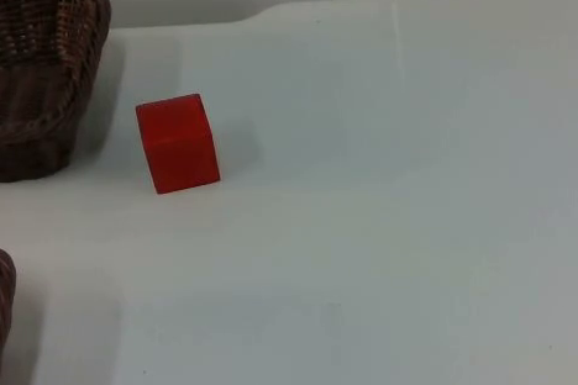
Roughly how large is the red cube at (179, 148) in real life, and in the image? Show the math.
Physical size ≈ 6.7 cm
Endpoints: (168, 99), (188, 188)
Apparent size = √((188 − 168)² + (188 − 99)²) = 91 px
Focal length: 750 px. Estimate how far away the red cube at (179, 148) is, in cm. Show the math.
Depth = focal length × physical size / apparent size = 750 × 6.7 / 91 = 55.2 cm
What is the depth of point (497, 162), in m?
0.572
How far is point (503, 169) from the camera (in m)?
0.567
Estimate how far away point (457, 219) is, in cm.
53.6
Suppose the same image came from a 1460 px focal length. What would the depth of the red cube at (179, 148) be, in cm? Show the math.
Depth = focal length × physical size / apparent size = 1460 × 6.7 / 91 = 107.5 cm
